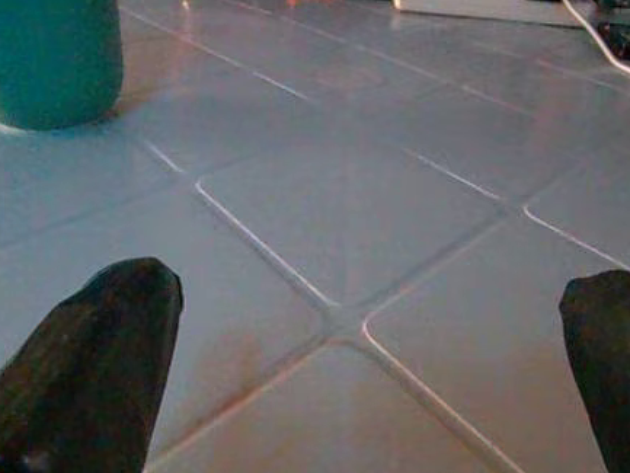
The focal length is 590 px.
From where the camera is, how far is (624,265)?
0.707 ft

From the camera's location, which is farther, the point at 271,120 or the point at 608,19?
the point at 608,19

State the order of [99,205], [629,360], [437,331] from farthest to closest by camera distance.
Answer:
[99,205] > [437,331] > [629,360]

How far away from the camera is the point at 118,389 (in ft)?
0.236

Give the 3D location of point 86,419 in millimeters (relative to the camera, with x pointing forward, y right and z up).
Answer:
(63, -25, -20)

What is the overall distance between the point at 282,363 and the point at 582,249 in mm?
131

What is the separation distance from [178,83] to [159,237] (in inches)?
6.94

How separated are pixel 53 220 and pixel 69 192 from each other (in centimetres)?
2.2

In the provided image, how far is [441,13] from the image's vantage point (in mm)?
582

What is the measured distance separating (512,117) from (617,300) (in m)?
0.278

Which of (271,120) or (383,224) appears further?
(271,120)

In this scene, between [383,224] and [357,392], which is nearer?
[357,392]

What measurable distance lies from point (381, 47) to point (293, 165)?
22.8 centimetres

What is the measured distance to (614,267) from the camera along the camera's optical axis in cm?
21.4

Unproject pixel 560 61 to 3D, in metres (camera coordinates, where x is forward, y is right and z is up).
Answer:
(0.459, 0.190, 0.134)

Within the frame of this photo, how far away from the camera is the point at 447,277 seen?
0.661ft

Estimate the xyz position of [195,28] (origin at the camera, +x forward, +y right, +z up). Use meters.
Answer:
(0.478, -0.096, 0.167)

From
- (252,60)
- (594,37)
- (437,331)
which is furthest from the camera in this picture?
(594,37)

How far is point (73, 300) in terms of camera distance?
7.8cm

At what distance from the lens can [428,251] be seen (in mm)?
215

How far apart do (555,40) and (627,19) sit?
100 mm

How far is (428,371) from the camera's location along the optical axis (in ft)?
0.529

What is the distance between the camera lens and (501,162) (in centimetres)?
28.7
